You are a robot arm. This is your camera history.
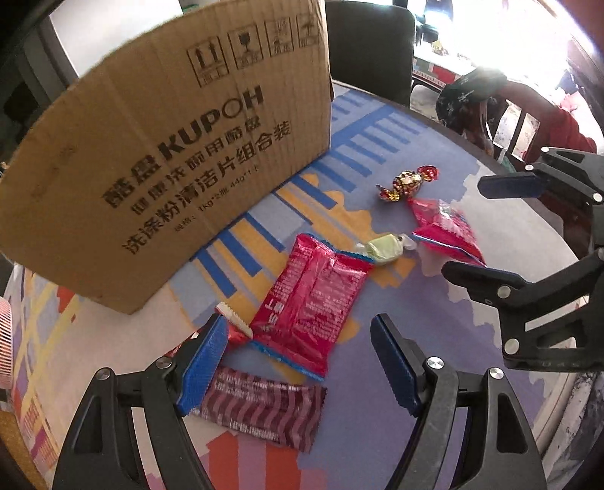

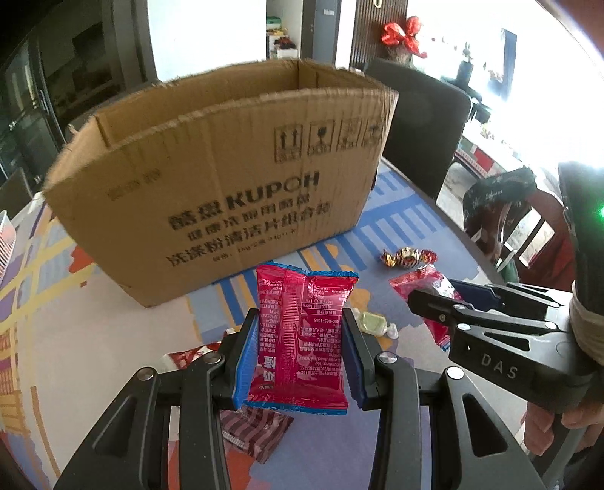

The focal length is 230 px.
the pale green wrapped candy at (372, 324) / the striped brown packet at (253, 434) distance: 5.0 inches
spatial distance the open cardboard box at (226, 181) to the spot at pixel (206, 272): 3.6 inches
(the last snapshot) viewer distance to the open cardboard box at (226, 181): 4.9 inches
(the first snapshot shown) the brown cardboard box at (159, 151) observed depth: 3.6 inches
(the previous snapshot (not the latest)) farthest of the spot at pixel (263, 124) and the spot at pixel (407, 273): the spot at pixel (407, 273)
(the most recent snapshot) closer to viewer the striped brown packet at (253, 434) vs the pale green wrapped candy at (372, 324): the striped brown packet
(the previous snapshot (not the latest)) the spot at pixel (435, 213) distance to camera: 5.2 inches
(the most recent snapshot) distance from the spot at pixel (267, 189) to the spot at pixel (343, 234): 4.8 inches
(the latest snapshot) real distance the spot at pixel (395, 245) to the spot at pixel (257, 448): 9.2 inches
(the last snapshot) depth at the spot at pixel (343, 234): 9.6 inches
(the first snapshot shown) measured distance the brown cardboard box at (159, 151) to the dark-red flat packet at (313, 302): 4.7 inches
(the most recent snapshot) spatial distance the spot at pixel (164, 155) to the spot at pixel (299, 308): 4.0 inches
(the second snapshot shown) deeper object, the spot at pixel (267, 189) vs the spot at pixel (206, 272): the spot at pixel (206, 272)
